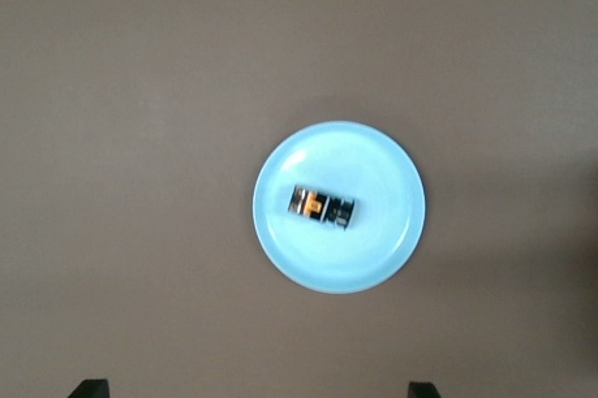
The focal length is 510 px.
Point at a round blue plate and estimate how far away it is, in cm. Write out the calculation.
Position in the image: (345, 160)
Edges: (253, 208), (425, 208)
Apparent span = 425 - 253 = 172 px
Physical span ~ 18.6 cm
Depth = focal length * physical span / apparent span = 510 * 18.6 / 172 = 55.2 cm
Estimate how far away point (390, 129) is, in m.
0.547
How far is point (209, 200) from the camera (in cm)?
57.9
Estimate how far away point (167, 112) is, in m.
0.571
